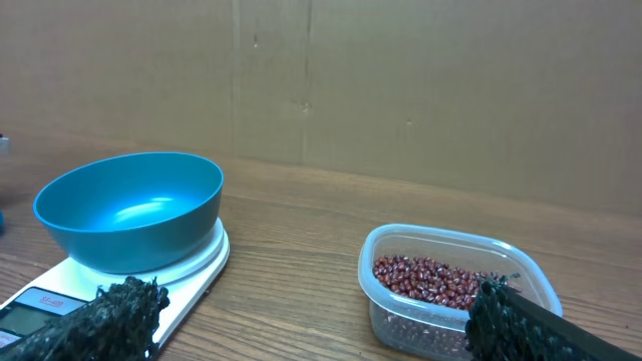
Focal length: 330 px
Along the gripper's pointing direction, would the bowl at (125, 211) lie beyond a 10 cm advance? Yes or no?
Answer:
Yes
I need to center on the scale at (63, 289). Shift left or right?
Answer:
Left
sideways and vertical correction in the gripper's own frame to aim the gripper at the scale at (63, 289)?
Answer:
23.9 cm left and 14.9 cm down
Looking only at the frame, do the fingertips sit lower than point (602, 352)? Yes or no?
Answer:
No
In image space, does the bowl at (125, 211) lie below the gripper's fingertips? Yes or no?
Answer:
No
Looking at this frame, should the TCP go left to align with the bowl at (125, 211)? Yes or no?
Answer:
Yes
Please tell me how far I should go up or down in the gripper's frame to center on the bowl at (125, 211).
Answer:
12.3 cm down
